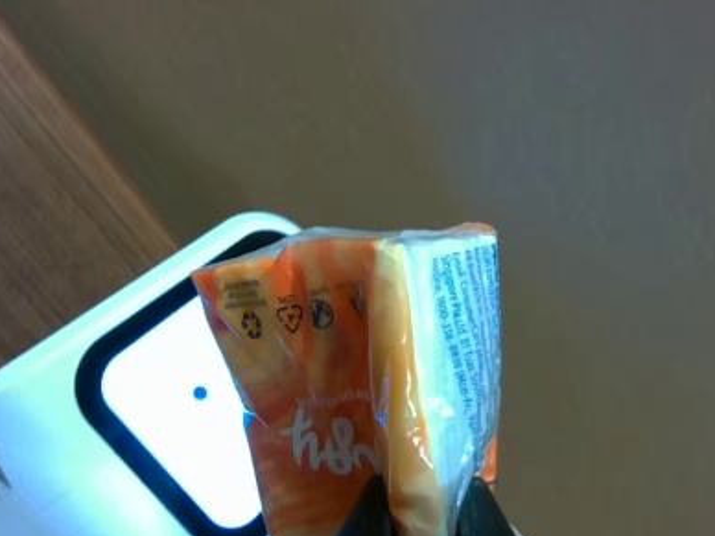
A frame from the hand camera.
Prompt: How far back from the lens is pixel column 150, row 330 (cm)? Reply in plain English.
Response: The camera is separated from pixel column 150, row 330 by 17.2 cm.

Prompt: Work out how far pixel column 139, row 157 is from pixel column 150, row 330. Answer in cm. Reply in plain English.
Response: Pixel column 139, row 157 and pixel column 150, row 330 are 14.3 cm apart.

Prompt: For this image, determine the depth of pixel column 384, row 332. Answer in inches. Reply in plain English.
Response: The distance from the camera to pixel column 384, row 332 is 3.1 in.

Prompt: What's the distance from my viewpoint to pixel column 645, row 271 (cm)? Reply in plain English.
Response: The distance from the camera to pixel column 645, row 271 is 22.6 cm.

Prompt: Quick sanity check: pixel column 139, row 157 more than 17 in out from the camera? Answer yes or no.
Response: no

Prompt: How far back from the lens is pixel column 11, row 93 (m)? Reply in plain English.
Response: From where the picture was taken, pixel column 11, row 93 is about 0.260 m away.

